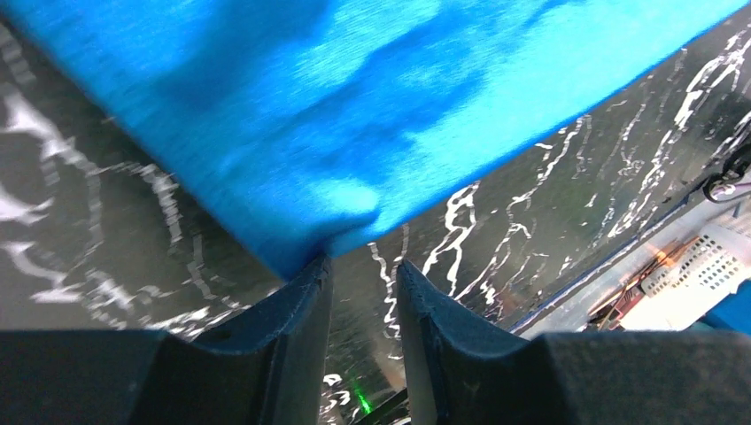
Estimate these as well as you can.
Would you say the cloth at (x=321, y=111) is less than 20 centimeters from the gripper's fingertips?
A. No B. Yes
B.
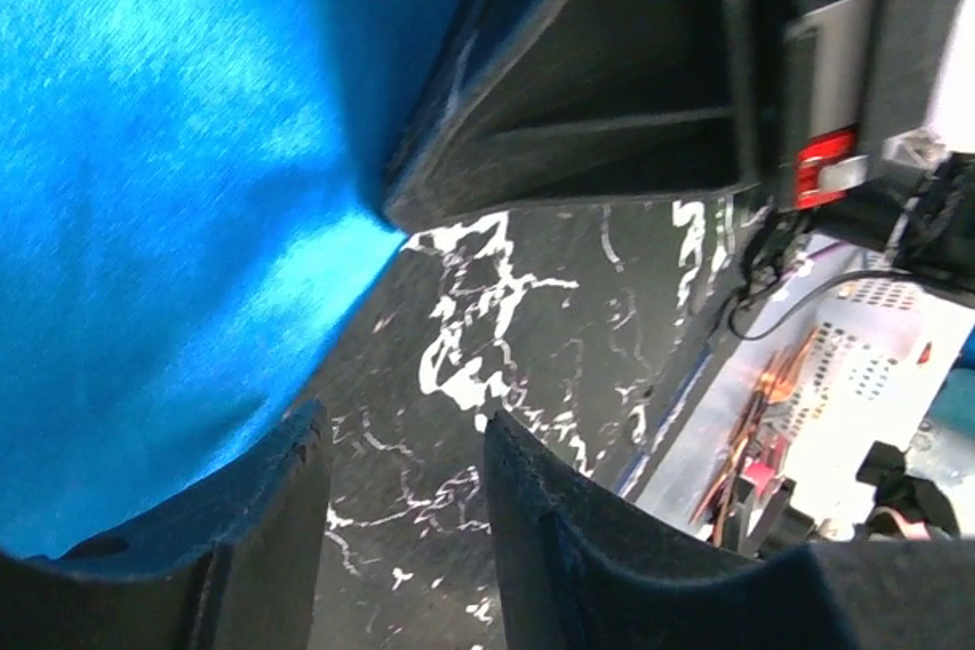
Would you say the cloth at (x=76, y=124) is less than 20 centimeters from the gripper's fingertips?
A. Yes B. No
A.
